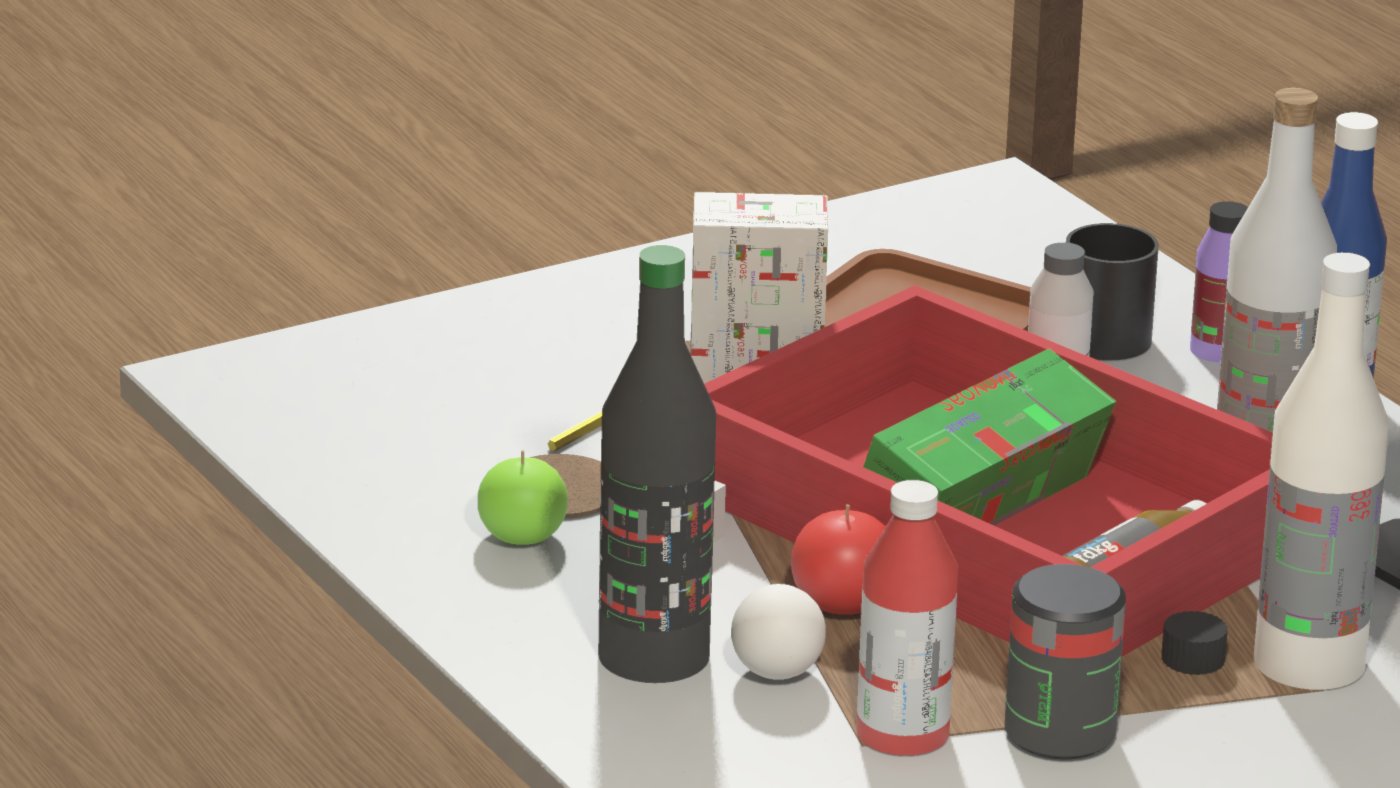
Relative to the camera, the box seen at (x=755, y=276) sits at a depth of 354 centimetres.
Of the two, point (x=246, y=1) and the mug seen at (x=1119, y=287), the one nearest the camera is the mug seen at (x=1119, y=287).
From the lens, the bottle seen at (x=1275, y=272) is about 342 centimetres away.
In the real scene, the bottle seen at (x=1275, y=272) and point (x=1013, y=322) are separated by 36 centimetres, point to point.
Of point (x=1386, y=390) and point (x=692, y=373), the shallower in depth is point (x=692, y=373).
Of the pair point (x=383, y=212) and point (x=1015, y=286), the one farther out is point (x=383, y=212).
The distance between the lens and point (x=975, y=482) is 337 centimetres.
